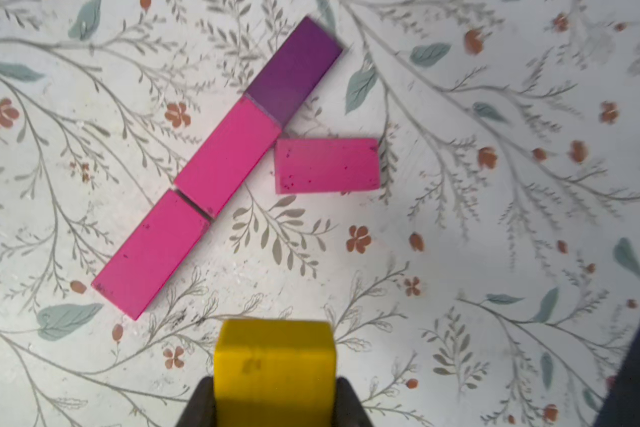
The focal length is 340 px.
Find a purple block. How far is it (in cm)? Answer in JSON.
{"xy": [309, 52], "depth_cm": 19.8}
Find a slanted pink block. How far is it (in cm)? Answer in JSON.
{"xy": [245, 133], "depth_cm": 18.9}
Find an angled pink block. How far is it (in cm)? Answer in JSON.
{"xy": [315, 165], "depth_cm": 19.4}
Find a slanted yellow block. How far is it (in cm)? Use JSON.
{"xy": [275, 358], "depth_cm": 8.5}
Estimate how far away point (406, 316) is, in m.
0.215
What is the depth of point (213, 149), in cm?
18.5
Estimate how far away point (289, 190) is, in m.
0.191
